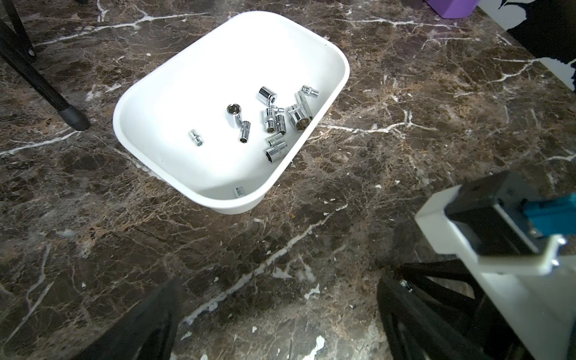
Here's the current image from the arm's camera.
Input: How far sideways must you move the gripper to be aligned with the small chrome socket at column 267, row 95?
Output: 0.021 meters left.
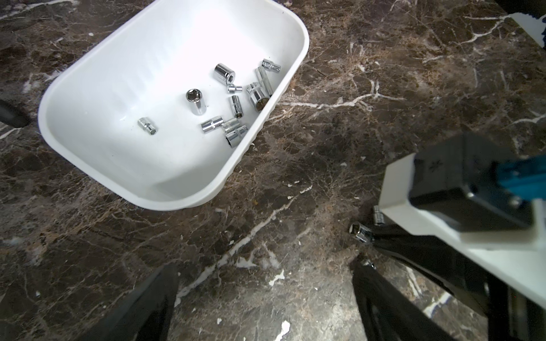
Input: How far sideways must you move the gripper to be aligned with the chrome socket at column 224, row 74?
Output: 0.055 meters left.
